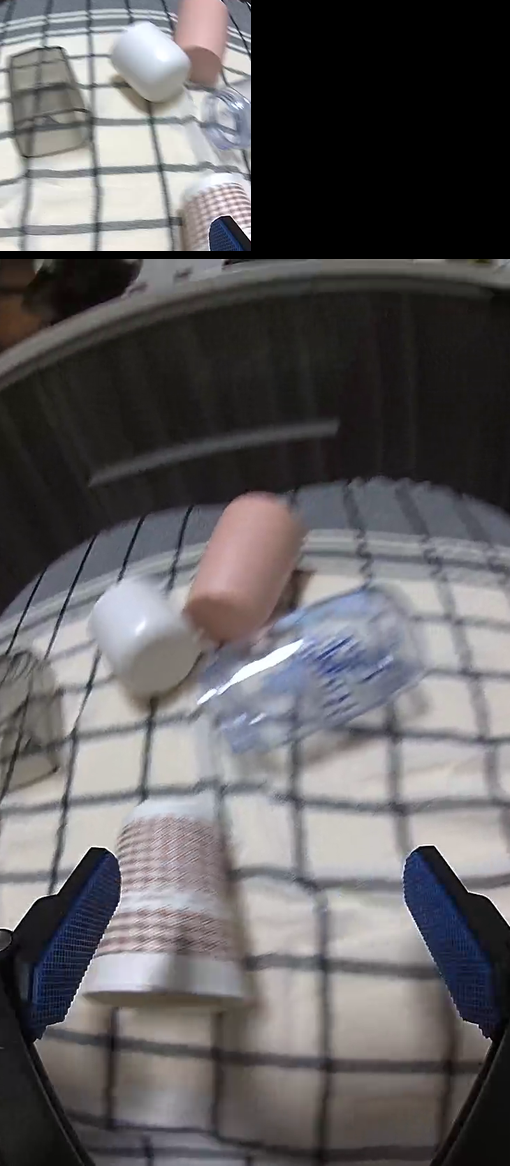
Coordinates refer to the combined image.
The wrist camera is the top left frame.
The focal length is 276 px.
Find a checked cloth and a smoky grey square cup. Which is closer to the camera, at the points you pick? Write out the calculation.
Checked cloth: pixel (99, 195), depth ≈ 23.2 cm
Smoky grey square cup: pixel (46, 101), depth ≈ 28.3 cm
Comparison: 23.2 < 28.3
Answer: checked cloth
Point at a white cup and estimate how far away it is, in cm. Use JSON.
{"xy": [151, 61], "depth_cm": 25.0}
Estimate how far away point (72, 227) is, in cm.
21.5
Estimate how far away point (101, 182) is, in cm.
23.9
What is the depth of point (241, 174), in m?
0.246
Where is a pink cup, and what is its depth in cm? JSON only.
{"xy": [202, 34], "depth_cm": 27.6}
